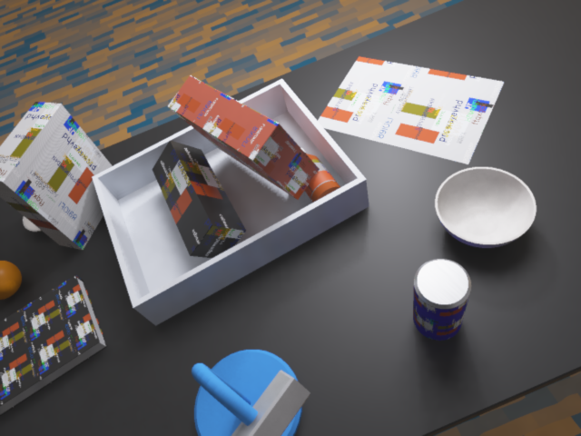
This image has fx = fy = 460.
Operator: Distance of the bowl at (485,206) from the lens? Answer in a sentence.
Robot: The bowl at (485,206) sits about 73.1 cm away.
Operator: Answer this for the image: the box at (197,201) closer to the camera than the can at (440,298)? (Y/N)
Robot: N.
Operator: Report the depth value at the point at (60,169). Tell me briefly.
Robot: Roughly 78.2 cm from the viewpoint.
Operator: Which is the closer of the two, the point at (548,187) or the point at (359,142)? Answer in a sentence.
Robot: The point at (548,187) is closest.
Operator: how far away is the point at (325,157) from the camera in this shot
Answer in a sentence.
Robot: Its depth is about 85.1 cm.
